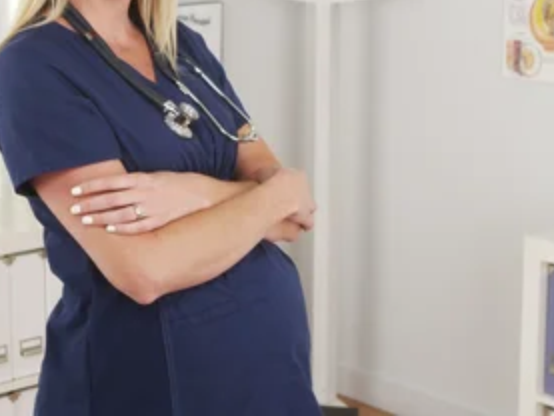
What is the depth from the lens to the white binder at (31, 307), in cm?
335.5
